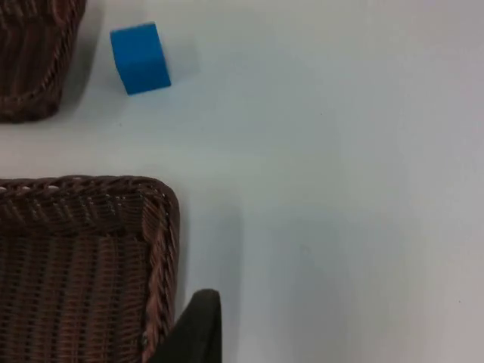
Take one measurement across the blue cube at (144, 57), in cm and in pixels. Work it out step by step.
Real size: about 4.9 cm
Edge pixels: (115, 65), (162, 53)
Apparent size = sqrt((162 - 115)^2 + (65 - 53)^2) = 49 px
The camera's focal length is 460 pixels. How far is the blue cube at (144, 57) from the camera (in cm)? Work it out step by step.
Distance from the camera = focal length * real size / apparent size = 460 * 4.9 / 49 = 46.0 cm
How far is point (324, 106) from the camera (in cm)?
49.2
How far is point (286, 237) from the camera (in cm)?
42.8
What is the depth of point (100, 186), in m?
0.39
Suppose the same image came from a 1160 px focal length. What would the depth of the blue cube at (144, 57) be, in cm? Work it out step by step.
Distance from the camera = focal length * real size / apparent size = 1160 * 4.9 / 49 = 116.0 cm
